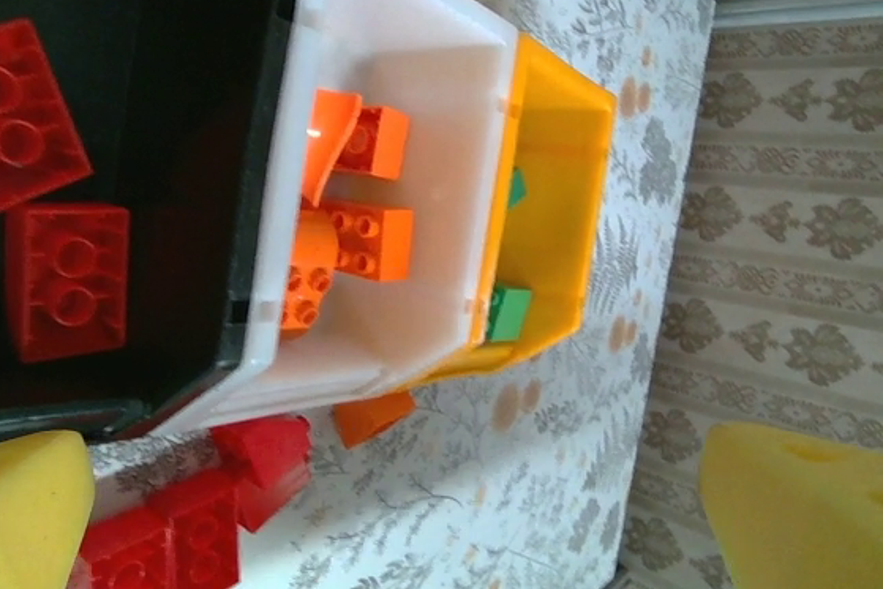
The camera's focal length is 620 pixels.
Compared with the jaws, the yellow-orange bin at x=559, y=166 is further to the right in the image.
toward the black bin at x=201, y=79, the camera-relative depth direction for the yellow-orange bin at x=559, y=166: closer
In the image, the white bin at x=394, y=26 is, relative to the black bin at x=201, y=79, on the right.
Considering only the image's vertical axis, the way the yellow-orange bin at x=559, y=166 lies from the white bin at x=394, y=26 is down.
